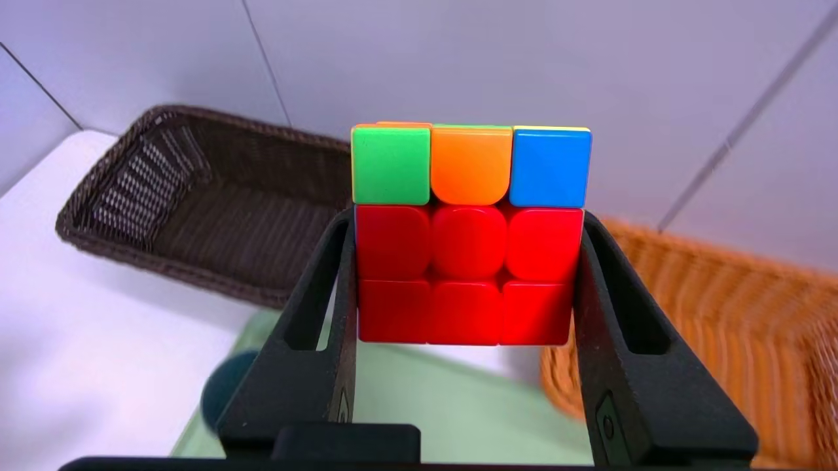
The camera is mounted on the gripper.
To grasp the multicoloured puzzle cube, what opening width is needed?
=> 6.0 cm, roughly.
